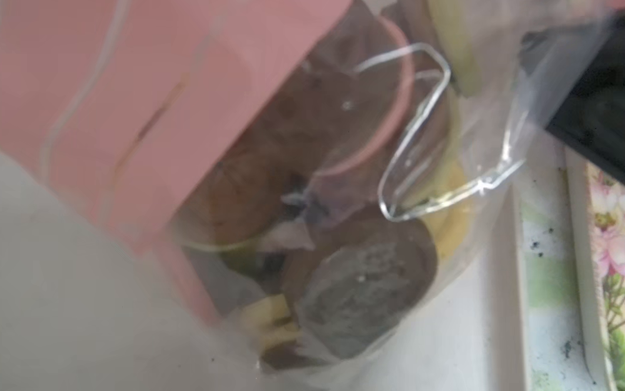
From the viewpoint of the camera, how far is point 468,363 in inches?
4.92

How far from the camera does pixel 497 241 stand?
13.0cm

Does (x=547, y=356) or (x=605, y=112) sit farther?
(x=547, y=356)

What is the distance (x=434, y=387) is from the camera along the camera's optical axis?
0.12m

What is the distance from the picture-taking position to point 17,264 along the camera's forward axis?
0.11 meters

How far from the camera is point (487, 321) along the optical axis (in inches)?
5.01

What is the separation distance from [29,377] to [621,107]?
158 millimetres

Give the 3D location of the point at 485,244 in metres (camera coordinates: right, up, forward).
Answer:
(0.060, -0.016, 0.130)

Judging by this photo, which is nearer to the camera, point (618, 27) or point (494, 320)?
point (618, 27)

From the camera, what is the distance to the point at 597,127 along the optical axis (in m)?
0.09

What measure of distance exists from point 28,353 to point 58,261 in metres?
0.02

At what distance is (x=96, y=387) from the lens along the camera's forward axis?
112 millimetres

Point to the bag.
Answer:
(364, 171)

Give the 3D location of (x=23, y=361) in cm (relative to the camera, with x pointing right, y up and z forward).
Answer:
(-7.2, -4.0, 11.1)

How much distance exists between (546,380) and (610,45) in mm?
107

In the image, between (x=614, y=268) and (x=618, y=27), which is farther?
(x=614, y=268)

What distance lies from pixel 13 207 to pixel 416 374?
0.398 feet

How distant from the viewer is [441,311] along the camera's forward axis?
0.13 metres
